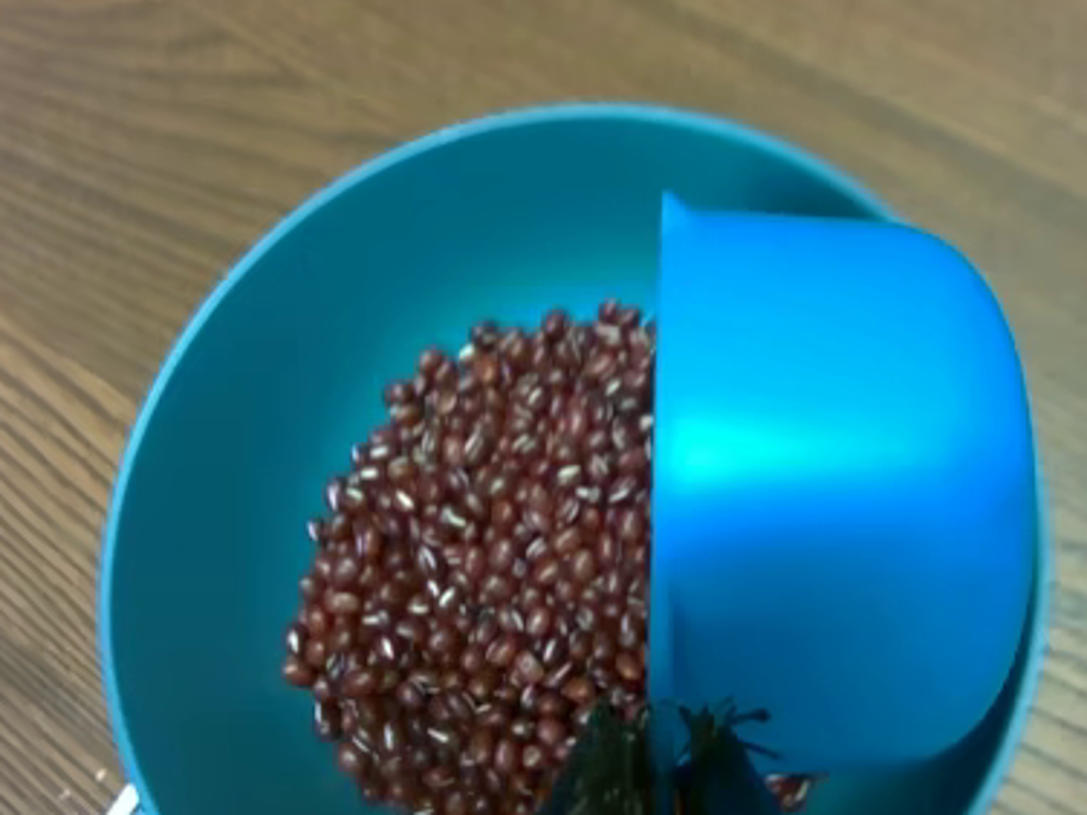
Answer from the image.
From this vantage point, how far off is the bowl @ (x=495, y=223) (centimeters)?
20.6

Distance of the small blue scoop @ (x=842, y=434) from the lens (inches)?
4.2

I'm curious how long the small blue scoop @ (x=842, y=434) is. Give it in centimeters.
7.2

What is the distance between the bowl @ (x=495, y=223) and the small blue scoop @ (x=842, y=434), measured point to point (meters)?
0.125

